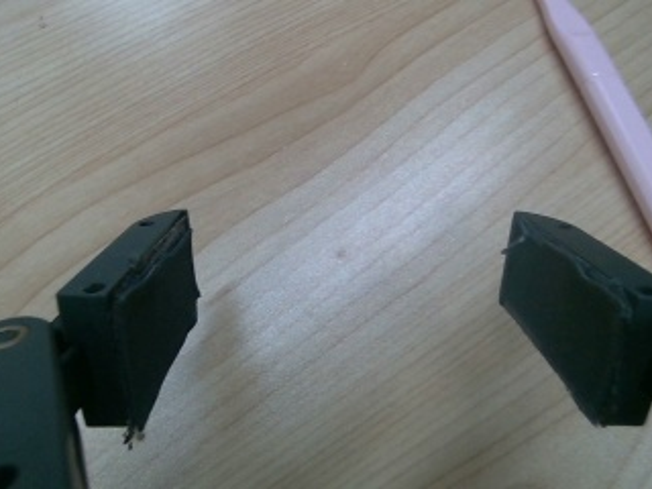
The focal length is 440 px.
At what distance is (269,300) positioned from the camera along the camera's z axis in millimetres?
122

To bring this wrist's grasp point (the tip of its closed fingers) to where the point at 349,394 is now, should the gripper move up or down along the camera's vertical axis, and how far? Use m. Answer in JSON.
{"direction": "down", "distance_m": 0.036}

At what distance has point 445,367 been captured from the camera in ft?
0.379

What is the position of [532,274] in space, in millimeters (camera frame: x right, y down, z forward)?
(43, 6, 92)

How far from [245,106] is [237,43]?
0.092 ft

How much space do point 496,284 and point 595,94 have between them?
7.6cm

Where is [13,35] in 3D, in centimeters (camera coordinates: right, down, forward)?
(-11.3, -7.5, 15.7)

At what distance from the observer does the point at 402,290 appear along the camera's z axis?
123mm

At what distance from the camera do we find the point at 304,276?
0.408ft

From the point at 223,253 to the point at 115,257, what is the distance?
49 millimetres

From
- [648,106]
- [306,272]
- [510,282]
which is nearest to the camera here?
[510,282]

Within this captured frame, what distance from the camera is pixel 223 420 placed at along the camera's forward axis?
0.111 m

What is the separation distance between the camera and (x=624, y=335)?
0.226ft

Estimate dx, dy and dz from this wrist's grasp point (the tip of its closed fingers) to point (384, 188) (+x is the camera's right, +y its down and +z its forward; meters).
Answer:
(0.009, -0.019, 0.023)

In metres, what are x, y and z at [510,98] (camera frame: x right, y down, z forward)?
(0.061, -0.049, 0.147)

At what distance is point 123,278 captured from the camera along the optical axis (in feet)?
0.238

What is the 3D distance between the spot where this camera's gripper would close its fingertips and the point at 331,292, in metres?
0.018

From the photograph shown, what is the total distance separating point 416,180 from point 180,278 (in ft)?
0.253

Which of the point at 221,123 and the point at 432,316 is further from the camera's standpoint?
the point at 221,123

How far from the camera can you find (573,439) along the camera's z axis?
0.110 meters

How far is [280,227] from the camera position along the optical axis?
0.130m

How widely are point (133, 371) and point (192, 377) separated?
4.4cm

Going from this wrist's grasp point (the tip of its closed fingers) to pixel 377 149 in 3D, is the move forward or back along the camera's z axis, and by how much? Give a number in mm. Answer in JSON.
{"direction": "forward", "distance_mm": 28}

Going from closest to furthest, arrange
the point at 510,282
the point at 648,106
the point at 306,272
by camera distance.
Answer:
the point at 510,282, the point at 306,272, the point at 648,106

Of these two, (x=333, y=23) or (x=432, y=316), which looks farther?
(x=333, y=23)

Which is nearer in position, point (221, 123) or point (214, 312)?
point (214, 312)

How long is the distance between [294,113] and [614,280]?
0.105 meters
